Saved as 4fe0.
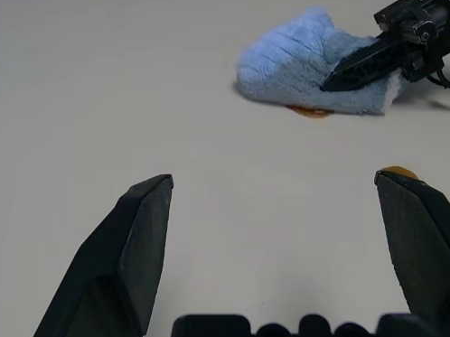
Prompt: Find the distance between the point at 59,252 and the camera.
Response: ~22.4 centimetres

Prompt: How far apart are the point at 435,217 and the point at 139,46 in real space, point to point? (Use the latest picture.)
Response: ~43.6 centimetres

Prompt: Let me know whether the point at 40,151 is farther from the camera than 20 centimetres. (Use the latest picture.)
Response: yes

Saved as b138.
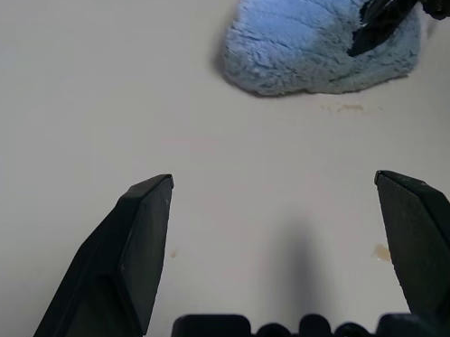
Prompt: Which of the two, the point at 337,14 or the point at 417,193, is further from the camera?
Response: the point at 337,14

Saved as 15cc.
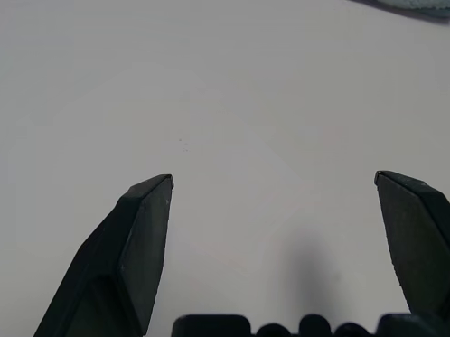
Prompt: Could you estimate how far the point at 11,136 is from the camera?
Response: ~20.7 centimetres

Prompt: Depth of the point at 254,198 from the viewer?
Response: ~19.5 centimetres

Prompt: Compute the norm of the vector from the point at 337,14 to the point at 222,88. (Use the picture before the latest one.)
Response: ~8.6 centimetres

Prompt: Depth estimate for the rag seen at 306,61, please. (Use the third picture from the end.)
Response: ~34.0 centimetres

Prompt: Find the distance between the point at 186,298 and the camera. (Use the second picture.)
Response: ~14.3 centimetres

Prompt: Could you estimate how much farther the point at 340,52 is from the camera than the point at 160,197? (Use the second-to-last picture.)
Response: ~11.2 centimetres

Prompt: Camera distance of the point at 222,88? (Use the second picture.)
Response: ~22.3 centimetres

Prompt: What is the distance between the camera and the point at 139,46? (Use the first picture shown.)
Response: ~45.7 centimetres

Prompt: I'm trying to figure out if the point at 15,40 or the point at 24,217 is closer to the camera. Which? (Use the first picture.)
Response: the point at 24,217

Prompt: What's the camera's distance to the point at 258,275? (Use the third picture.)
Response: ~16.4 centimetres

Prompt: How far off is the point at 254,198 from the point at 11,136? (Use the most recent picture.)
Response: ~14.1 centimetres

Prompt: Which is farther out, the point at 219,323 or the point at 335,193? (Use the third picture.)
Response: the point at 335,193

